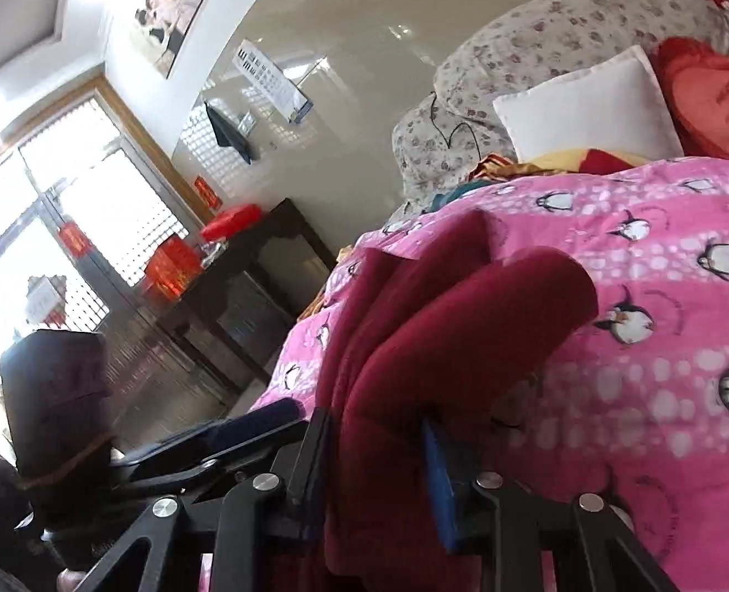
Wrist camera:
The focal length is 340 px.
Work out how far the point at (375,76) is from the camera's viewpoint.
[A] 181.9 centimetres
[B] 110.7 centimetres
B
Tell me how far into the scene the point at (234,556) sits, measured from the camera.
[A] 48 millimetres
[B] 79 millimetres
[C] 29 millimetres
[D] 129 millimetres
A
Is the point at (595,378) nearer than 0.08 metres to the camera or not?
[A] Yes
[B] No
B
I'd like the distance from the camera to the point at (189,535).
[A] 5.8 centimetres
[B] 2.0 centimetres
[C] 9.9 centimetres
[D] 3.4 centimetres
A
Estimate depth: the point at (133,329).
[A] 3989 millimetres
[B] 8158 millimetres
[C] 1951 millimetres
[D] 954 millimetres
C
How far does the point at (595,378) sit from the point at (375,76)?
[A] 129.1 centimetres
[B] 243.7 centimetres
A
